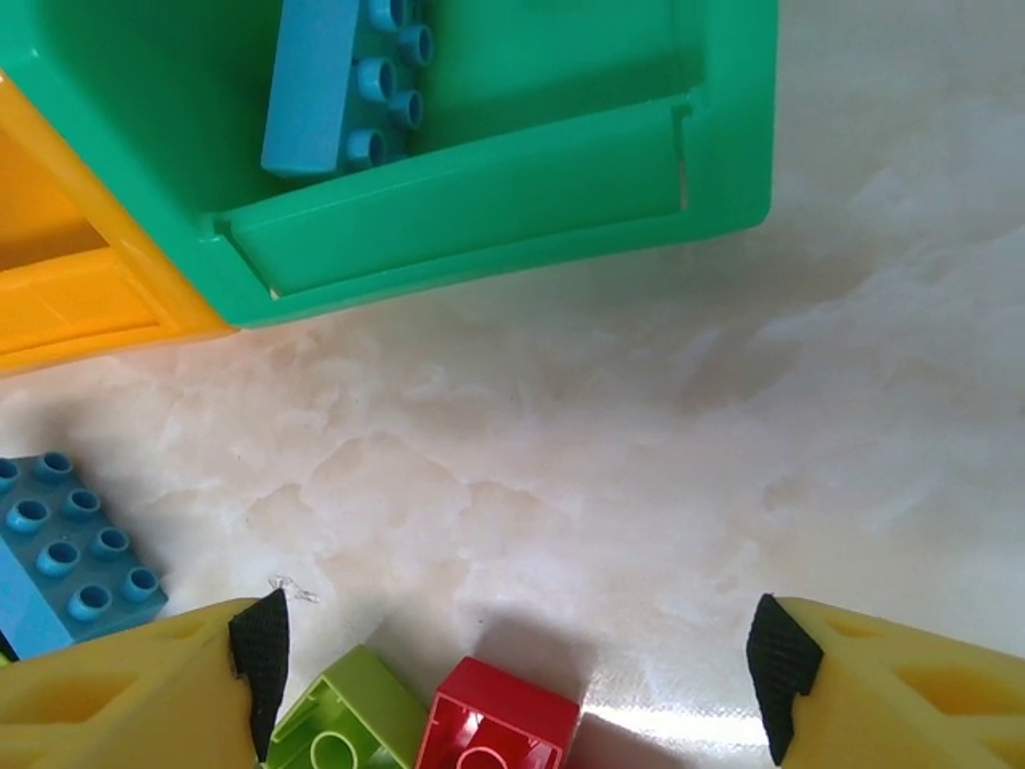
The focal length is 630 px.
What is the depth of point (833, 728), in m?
0.071
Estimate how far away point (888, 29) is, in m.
0.136
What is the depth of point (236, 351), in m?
0.186
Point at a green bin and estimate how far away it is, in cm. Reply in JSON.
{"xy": [596, 127], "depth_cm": 11.1}
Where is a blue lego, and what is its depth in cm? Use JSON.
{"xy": [346, 103], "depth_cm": 13.4}
